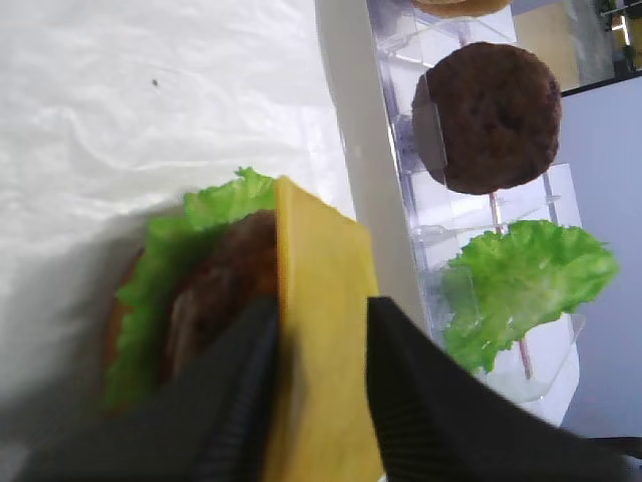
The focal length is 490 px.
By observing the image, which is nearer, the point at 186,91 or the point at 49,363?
the point at 49,363

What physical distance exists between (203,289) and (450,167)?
21.2cm

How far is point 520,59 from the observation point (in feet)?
0.91

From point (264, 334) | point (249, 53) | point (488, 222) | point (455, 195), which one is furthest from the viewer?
point (488, 222)

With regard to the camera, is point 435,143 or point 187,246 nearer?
point 187,246

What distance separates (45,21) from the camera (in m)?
0.15

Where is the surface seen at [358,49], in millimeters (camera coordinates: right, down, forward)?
(19, -88, 258)

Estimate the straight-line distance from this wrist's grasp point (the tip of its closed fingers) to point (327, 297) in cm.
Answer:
2.0

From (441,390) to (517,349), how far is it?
0.33m

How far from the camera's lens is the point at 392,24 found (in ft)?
1.08

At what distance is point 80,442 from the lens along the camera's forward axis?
0.198ft

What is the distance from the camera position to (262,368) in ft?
0.31

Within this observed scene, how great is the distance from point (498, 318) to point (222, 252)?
0.744 ft

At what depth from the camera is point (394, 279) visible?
0.26 m

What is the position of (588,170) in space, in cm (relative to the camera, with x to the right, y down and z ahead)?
(105.4, -18.9, 196.2)

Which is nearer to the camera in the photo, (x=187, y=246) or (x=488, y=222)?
(x=187, y=246)

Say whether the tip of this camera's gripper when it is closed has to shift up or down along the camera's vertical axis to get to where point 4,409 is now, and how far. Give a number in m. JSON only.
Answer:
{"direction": "down", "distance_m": 0.020}

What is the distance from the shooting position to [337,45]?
0.26 meters

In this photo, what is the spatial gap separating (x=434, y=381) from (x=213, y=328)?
0.07 meters

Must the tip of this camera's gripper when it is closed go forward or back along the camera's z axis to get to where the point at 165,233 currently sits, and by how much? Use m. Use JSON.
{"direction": "forward", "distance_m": 0.022}

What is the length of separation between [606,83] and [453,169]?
2.03 metres

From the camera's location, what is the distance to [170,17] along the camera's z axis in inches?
7.21

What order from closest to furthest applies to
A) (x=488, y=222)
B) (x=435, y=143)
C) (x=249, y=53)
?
(x=249, y=53) → (x=435, y=143) → (x=488, y=222)

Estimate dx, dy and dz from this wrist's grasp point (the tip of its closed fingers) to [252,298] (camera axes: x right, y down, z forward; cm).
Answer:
(-2.0, -0.6, 1.1)

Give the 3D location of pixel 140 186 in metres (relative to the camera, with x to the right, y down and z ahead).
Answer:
(-0.060, -0.010, 0.163)

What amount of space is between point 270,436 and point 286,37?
0.19 metres

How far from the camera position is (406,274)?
0.26 meters
